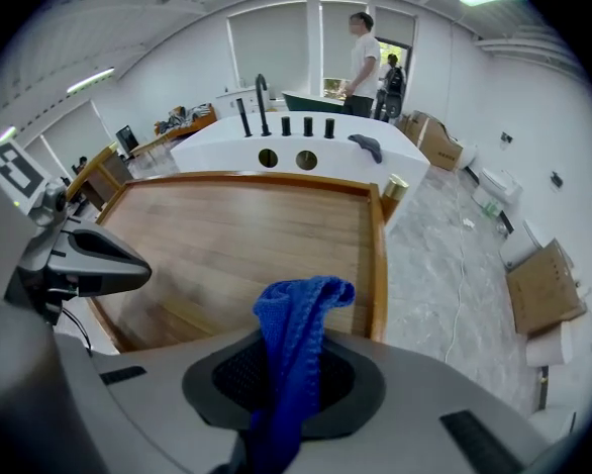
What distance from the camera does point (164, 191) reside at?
0.26 metres

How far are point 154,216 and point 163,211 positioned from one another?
0.02 m

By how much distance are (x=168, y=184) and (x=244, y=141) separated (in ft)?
1.88

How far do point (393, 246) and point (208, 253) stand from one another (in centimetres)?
113.1

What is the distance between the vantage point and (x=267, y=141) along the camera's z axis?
0.69m

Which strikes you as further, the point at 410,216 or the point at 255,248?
the point at 410,216

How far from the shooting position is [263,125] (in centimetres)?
66.0

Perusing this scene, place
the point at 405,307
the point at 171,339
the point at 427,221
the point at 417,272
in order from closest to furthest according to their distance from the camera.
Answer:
the point at 171,339, the point at 405,307, the point at 417,272, the point at 427,221

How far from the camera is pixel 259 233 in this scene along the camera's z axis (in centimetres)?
17.7

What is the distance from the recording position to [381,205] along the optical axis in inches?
6.91

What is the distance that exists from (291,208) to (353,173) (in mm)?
665

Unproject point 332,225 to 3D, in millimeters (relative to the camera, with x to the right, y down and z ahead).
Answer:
(43, -13, 179)

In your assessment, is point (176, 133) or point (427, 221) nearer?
point (427, 221)

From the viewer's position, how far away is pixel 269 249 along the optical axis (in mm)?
165

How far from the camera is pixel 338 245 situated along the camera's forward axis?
0.536 ft

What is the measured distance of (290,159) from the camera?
0.75 m

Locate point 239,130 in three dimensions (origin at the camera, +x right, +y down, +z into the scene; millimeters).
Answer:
(-324, -642, 800)

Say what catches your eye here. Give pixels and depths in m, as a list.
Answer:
- blue cloth (296, 326): 0.071 m
